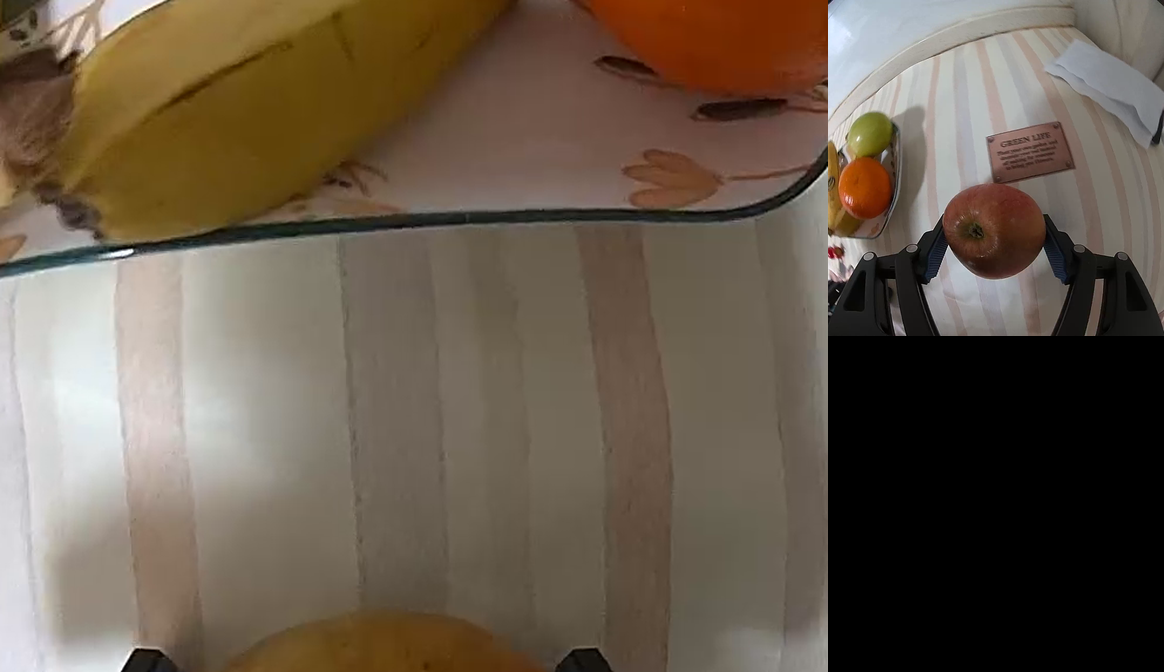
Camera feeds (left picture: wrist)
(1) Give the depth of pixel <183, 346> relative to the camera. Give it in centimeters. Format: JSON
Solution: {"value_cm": 13.1}
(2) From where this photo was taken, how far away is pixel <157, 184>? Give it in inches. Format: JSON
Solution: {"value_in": 3.8}
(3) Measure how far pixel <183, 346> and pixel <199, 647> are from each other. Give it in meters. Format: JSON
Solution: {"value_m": 0.057}
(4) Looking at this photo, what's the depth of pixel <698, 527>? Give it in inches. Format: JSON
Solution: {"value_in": 5.3}
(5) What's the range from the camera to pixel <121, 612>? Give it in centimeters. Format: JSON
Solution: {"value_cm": 12.1}
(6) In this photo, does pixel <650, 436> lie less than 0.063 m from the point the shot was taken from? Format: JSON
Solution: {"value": false}
